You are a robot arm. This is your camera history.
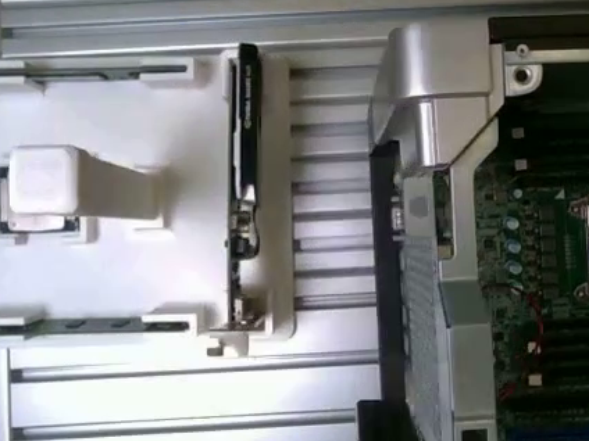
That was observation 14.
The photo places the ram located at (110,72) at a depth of 36.9 cm.
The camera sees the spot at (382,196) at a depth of 35.9 cm.
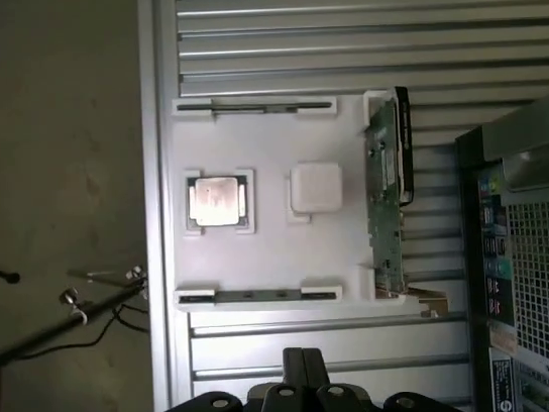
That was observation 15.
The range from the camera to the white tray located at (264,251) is 35.9 cm.
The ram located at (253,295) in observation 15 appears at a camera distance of 34.6 cm.
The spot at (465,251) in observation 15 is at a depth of 35.9 cm.
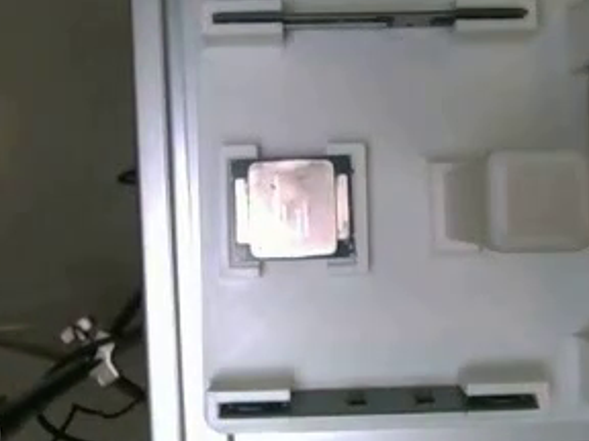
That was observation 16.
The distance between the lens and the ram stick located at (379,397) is 34.9 cm.
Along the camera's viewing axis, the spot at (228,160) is 35.1 cm out.
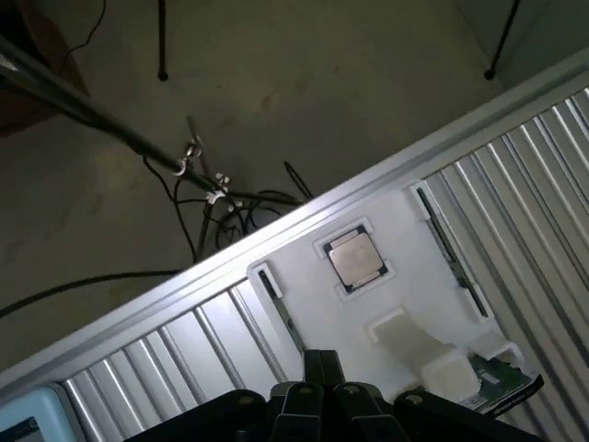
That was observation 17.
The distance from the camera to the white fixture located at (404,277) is 35.3 cm.
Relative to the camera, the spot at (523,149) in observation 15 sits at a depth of 27.3 cm.
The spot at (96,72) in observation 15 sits 125.8 cm from the camera.
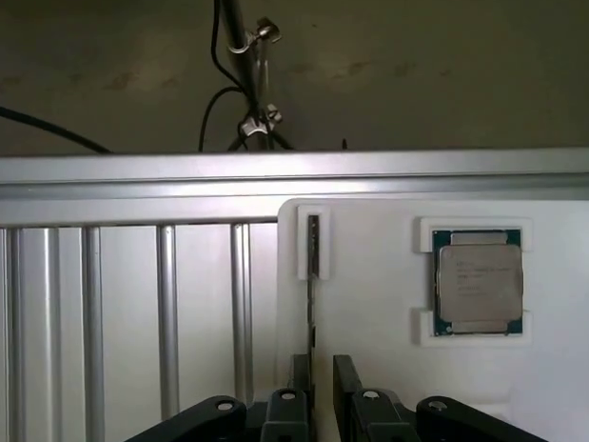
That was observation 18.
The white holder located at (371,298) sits 19.2 cm from the camera.
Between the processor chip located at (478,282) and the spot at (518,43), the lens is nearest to the processor chip located at (478,282).
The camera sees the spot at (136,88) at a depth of 106.3 cm.
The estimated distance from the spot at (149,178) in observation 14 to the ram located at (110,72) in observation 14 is 7.5 cm.
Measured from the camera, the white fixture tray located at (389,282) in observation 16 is 35.8 cm away.
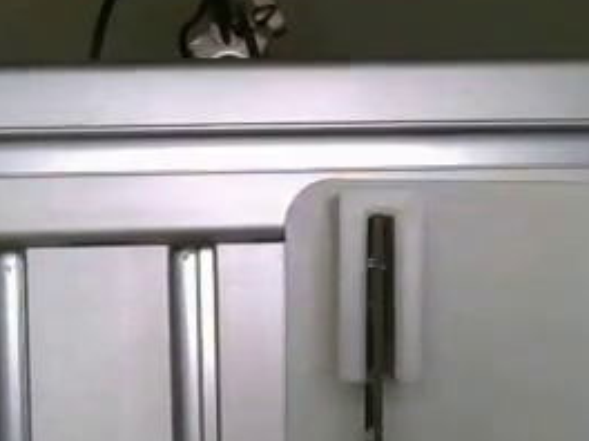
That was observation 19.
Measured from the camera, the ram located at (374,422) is 16.4 cm away.
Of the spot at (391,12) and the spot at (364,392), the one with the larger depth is the spot at (391,12).
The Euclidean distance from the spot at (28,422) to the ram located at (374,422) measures 7.4 cm.
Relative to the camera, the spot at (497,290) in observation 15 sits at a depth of 33.7 cm.
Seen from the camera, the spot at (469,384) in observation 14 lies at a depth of 20.3 cm.
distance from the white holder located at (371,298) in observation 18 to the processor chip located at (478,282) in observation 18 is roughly 5.2 cm
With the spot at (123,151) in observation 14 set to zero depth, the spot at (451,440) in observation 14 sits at -17.1 cm.
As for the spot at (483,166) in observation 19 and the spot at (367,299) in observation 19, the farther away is the spot at (483,166) in observation 19.
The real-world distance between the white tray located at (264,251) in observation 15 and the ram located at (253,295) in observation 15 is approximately 4.0 cm.
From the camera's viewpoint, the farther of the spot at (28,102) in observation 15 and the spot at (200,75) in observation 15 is the spot at (28,102) in observation 15.
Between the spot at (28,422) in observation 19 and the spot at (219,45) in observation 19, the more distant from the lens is the spot at (219,45) in observation 19.
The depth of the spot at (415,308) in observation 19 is 15.5 cm.
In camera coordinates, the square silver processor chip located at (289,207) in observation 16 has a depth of 34.7 cm.
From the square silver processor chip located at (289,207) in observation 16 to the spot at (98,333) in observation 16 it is 56.2 cm.
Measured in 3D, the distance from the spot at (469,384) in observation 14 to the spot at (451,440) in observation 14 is 2.5 cm.
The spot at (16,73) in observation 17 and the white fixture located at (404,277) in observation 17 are 33.6 cm apart.
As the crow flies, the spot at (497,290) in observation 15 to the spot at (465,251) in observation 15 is 4.1 cm.
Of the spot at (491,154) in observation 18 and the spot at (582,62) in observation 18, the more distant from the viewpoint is the spot at (582,62) in observation 18.
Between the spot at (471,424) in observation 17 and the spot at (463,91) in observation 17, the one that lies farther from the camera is the spot at (463,91) in observation 17.
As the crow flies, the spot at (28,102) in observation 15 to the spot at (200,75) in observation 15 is 115.3 cm.
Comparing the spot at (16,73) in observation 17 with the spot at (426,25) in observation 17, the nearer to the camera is the spot at (16,73) in observation 17.
